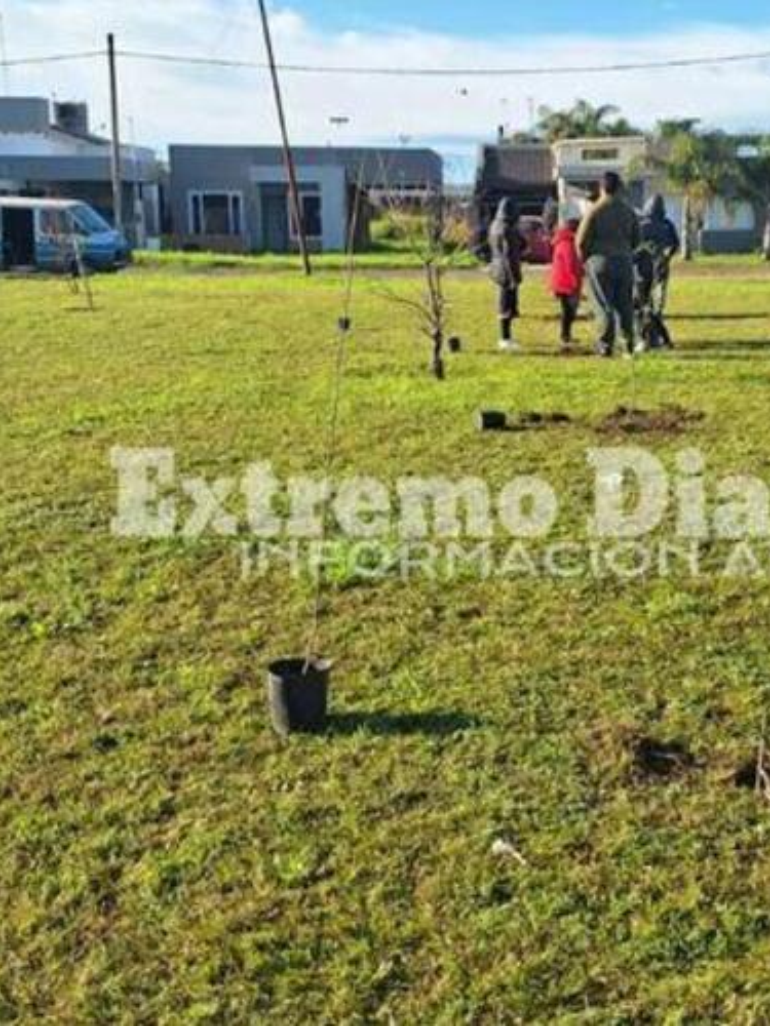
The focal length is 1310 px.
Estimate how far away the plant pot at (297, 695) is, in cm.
392.4
